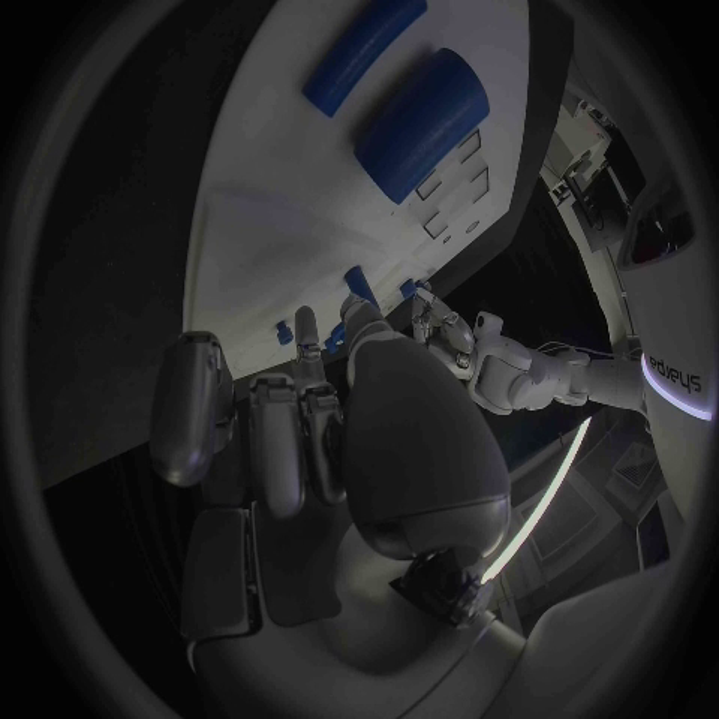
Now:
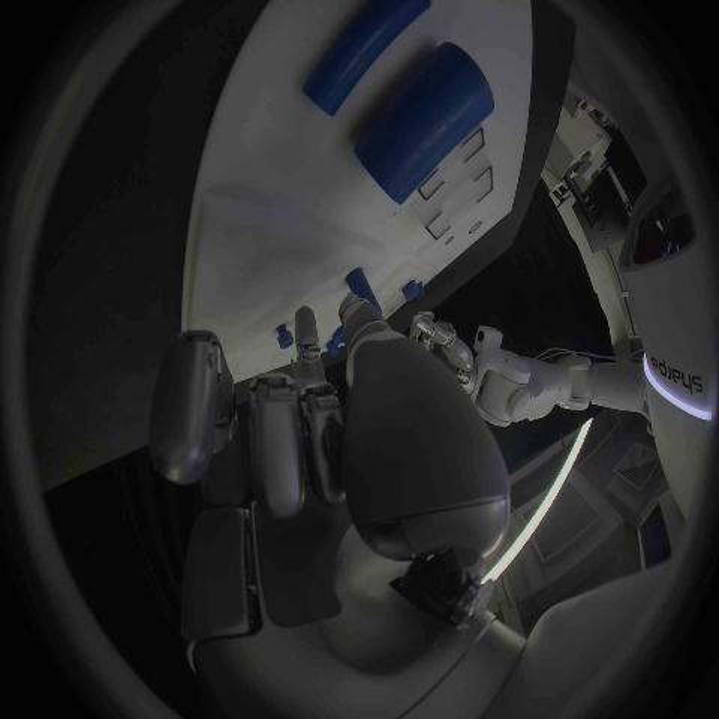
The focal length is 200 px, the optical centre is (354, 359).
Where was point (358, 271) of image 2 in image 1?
[357, 269]
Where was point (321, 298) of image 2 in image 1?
[320, 295]
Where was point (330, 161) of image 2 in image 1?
[330, 161]
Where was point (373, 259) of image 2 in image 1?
[371, 258]
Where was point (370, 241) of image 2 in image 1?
[369, 240]
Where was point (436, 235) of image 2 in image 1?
[434, 235]
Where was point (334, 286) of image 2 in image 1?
[333, 284]
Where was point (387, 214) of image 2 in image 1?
[385, 214]
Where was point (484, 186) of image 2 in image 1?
[481, 187]
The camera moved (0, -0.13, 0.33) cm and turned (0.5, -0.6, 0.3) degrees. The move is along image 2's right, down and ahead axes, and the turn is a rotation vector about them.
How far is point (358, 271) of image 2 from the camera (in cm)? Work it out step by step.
Same point in image 1: (357, 269)
Lens distortion: too large to triangulate
Estimated depth ≈ 16.6 cm
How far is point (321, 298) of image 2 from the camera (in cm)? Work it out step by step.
Same point in image 1: (320, 295)
Lens distortion: too large to triangulate
Estimated depth ≈ 17.6 cm
